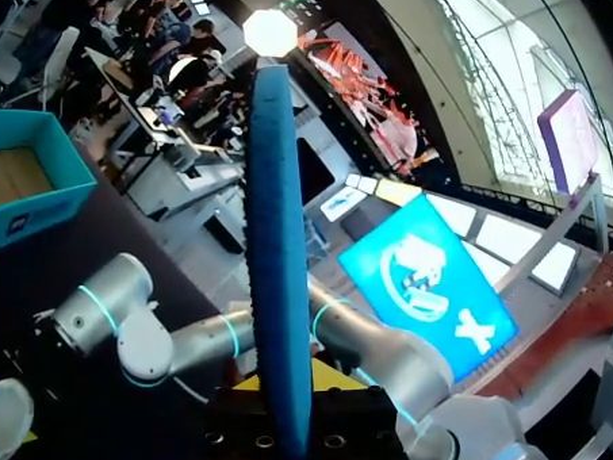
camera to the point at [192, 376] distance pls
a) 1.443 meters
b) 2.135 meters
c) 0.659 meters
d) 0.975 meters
c) 0.659 meters
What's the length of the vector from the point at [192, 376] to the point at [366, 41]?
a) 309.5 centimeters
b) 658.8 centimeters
b) 658.8 centimeters
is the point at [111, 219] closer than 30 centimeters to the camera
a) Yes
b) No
b) No
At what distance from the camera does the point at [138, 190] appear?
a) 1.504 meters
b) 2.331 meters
b) 2.331 meters
